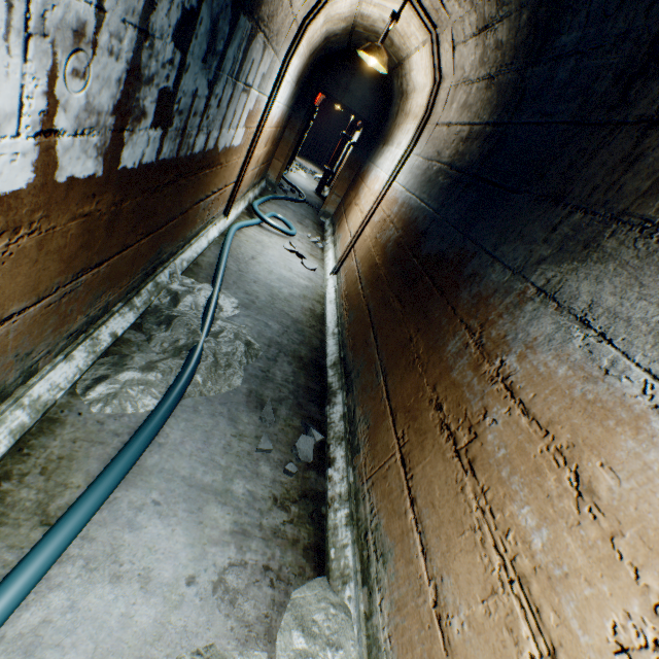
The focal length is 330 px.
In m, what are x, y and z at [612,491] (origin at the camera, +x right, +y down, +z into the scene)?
(0.73, 0.42, 0.85)

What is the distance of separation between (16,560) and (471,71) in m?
4.19

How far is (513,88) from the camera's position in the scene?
2.18 meters

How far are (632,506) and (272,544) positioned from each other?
57.4 inches

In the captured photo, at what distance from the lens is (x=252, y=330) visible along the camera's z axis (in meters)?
2.94

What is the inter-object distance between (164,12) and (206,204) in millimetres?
2048

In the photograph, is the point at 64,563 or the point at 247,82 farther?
the point at 247,82

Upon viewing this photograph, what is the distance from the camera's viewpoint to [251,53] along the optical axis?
235cm

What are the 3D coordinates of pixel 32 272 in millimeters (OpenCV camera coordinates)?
(-1029, -198, 1142)

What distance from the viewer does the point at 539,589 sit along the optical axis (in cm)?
90

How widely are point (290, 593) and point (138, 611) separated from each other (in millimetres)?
627

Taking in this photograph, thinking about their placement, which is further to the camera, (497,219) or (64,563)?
(497,219)

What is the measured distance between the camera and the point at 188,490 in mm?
1622

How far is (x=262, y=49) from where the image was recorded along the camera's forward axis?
2555mm

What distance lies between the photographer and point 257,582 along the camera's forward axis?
1.47 m

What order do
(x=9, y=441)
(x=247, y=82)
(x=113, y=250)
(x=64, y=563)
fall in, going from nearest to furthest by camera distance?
(x=64, y=563)
(x=9, y=441)
(x=113, y=250)
(x=247, y=82)

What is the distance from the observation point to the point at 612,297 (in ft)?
3.49

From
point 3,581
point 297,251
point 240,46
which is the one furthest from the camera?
point 297,251

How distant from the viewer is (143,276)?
2328 millimetres

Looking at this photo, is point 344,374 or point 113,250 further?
point 344,374

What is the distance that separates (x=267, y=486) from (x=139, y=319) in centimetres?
146

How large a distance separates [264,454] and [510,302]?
1.58 meters

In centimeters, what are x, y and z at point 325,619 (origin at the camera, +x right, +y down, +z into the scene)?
(-2, 125, 142)
